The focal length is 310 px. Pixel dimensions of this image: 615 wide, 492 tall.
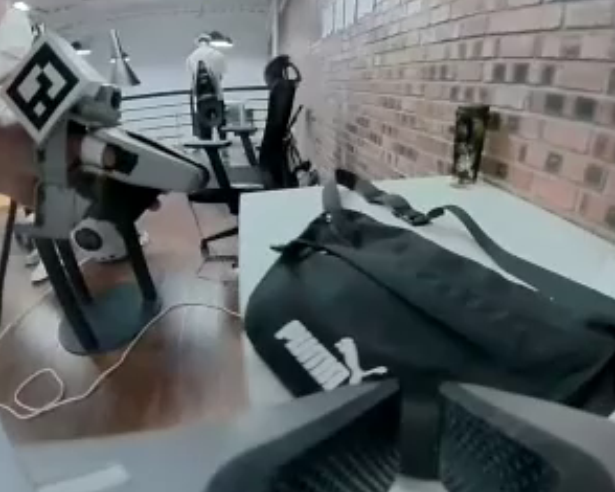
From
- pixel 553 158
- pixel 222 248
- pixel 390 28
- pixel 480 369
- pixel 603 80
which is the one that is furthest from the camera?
pixel 222 248

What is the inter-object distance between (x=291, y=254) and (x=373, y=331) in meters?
0.156

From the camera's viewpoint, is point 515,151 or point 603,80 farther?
point 515,151

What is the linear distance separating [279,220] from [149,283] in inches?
53.90

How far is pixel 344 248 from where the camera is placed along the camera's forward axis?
1.179 feet

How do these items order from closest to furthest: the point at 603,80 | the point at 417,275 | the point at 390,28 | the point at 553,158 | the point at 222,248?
the point at 417,275 → the point at 603,80 → the point at 553,158 → the point at 390,28 → the point at 222,248

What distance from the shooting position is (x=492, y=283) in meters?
0.251

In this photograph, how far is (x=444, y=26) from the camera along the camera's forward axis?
78.4 cm

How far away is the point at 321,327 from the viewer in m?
0.282

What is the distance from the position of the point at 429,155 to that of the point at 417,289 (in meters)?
0.869

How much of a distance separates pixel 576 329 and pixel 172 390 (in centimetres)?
137.7

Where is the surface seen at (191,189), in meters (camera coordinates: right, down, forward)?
(-0.110, -0.051, 0.307)

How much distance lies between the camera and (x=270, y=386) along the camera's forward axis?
28.3cm

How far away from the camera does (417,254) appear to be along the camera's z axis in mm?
317

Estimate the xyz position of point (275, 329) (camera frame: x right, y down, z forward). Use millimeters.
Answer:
(-31, 75, 293)

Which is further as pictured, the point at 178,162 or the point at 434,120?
the point at 434,120

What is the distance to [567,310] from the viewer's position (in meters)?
0.197

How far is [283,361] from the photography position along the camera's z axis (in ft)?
0.890

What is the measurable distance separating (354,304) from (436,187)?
535mm

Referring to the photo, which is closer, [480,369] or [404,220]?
[480,369]

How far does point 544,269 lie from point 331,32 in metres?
2.325

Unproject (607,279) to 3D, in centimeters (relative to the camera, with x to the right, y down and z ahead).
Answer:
(40.9, 5.5, 30.9)

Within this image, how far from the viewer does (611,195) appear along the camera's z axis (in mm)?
376
